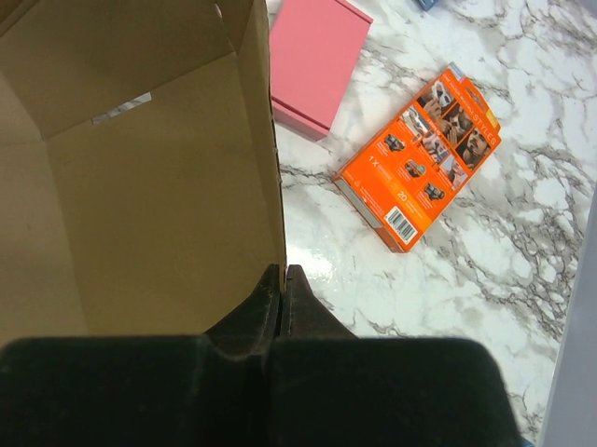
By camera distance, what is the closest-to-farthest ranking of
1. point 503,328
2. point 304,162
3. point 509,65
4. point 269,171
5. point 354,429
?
point 354,429 < point 269,171 < point 304,162 < point 503,328 < point 509,65

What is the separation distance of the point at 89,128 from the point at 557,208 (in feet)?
1.643

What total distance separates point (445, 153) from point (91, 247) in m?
0.321

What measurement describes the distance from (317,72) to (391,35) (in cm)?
12.0

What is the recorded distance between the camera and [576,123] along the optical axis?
0.469 m

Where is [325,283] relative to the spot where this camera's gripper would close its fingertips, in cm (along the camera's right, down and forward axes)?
(2.9, 3.5, 19.3)

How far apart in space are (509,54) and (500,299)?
295mm

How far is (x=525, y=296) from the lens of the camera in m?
0.420

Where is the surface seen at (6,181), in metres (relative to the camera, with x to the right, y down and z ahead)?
(-0.195, -0.029, 0.240)

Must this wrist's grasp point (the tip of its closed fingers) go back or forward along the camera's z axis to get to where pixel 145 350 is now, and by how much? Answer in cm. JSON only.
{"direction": "back", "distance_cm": 11.6}

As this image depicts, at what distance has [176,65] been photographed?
17.1 centimetres

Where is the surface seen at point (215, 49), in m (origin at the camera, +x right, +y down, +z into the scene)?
(-0.038, -0.077, 0.159)

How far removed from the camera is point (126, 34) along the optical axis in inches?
6.86

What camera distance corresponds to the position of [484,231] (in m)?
0.407

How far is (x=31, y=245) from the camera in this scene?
0.245 m

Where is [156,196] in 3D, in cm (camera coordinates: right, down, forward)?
(-7.9, -1.6, 19.8)

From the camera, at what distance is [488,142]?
0.386m

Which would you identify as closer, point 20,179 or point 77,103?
point 77,103

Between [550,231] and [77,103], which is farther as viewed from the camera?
[550,231]

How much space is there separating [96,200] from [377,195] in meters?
0.227

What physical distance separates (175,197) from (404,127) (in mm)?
245

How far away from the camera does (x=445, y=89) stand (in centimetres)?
37.2

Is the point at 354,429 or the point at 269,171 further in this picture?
the point at 269,171

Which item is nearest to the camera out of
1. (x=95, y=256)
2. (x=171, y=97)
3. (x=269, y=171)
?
(x=269, y=171)

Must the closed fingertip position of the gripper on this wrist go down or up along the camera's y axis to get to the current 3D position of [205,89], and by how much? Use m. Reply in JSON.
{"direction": "up", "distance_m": 0.082}

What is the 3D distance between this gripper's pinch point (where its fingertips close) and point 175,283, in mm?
81

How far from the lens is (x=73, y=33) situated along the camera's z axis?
0.187 metres
